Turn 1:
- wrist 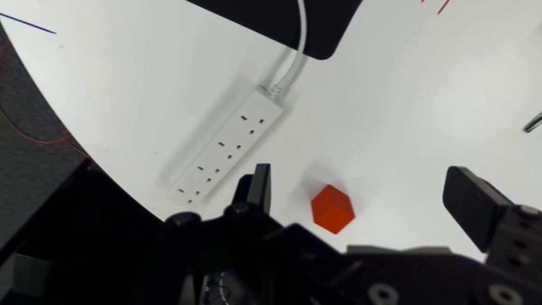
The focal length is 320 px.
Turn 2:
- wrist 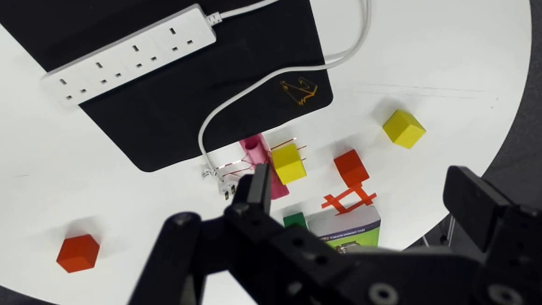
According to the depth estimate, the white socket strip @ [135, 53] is four hundred twenty millimetres from the camera.
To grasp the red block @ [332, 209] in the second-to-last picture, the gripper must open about sixty-nine millimetres.
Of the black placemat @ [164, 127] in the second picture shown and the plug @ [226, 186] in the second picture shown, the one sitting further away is the plug.
